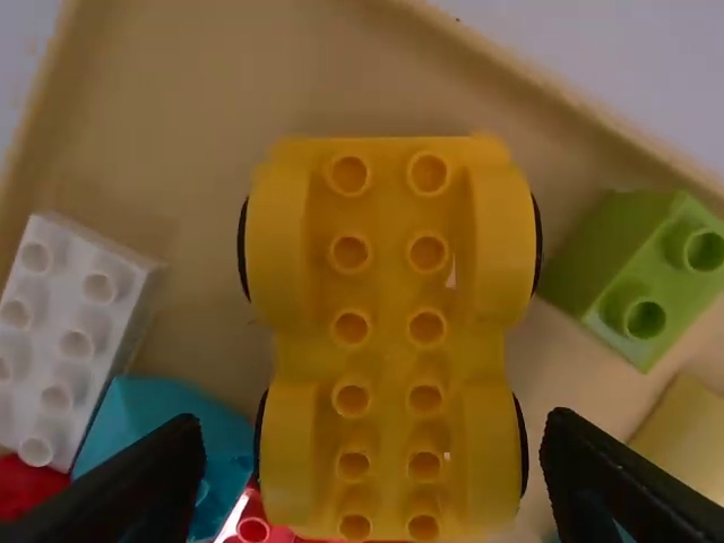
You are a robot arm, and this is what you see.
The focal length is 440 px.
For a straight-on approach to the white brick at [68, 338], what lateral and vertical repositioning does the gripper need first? 78 mm left and 9 mm up.
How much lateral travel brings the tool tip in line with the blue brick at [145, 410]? 57 mm left.
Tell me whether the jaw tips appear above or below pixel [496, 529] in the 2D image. Above.
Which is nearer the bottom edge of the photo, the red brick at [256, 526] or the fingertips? The red brick at [256, 526].
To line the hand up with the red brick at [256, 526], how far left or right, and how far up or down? 33 mm left and 45 mm down.
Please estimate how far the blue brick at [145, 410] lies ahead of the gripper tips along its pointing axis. 14 mm.
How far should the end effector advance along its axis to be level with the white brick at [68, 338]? 23 mm.
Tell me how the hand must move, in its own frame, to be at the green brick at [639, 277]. 56 mm right, 31 mm up and 13 mm forward.
